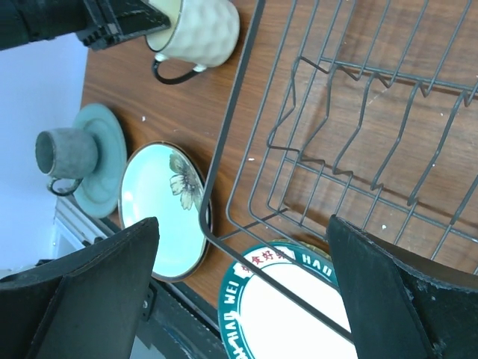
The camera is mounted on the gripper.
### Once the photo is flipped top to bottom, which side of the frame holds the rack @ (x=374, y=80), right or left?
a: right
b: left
a

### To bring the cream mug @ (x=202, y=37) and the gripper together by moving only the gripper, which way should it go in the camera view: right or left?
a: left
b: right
a

